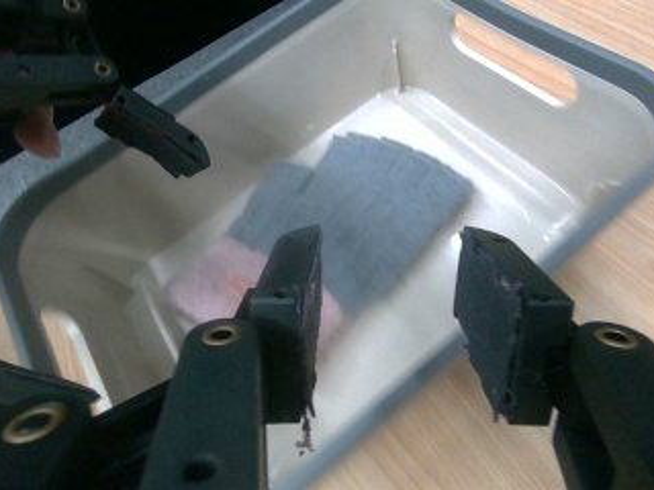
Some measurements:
Input: Along the viewing direction, how far away is the point at <68, 299>? [centimetres]
Output: 23.5 cm
Input: Along the viewing direction, how far away is the point at <632, 250>? [centimetres]
Output: 22.6 cm
Input: Along the viewing direction, how far away is the grey cloth located at <375, 205>? [centimetres]
Output: 24.6 cm
Input: Along the viewing direction, how far away is the pink cloth located at <209, 280>? [centimetres]
Output: 25.2 cm
Input: Along the viewing direction, how far away is the point at <438, 139>? [centimetres]
Output: 28.5 cm
Input: Along the viewing direction, how far away is the point at <25, 315>? [centimetres]
Output: 19.6 cm
Input: Along the viewing direction, how far away is the point at <593, 272>? [centimetres]
Output: 22.6 cm
